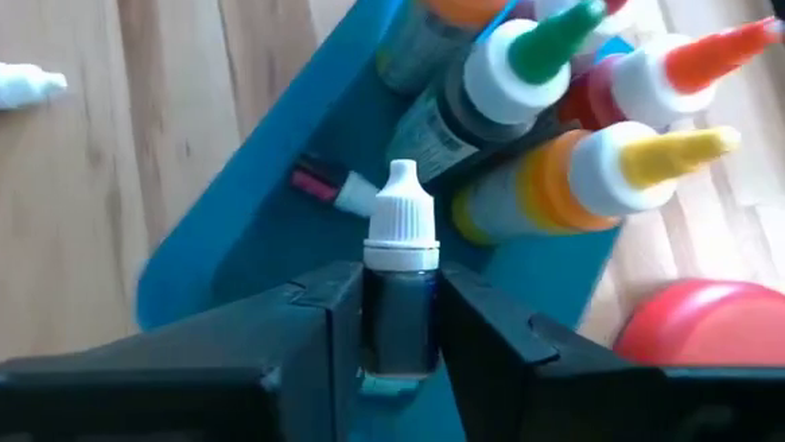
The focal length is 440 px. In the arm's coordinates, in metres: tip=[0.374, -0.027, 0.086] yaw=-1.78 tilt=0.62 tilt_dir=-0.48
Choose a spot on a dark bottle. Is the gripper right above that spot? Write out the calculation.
Dark bottle: at (400, 280)
Spot straight below the gripper: (404, 273)
Offset right in the image ≈ -0.005 m
Offset up in the image ≈ -0.003 m
Image right, in the arm's axes = (cos(yaw), sin(yaw)) = (cos(-1.78), sin(-1.78)) = (-0.208, -0.978)
Image up, in the arm's axes = (-sin(yaw), cos(yaw)) = (0.978, -0.208)
Move = offset right × image right + offset up × image up = -0.005 × (-0.208, -0.978) + (-0.003) × (0.978, -0.208) = (-0.002, 0.006) m
Target = tip + move = (0.374, -0.027) + (-0.002, 0.006) = (0.372, -0.021) m
Length of the move = √((-0.002)² + 0.006²) = 0.006 m
Lined up (within 0.02 m)? 0.006 < 0.02, so yes
